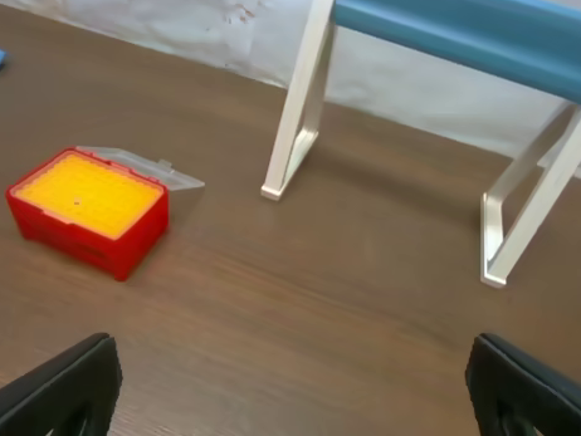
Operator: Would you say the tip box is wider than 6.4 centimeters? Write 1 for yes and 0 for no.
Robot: 1
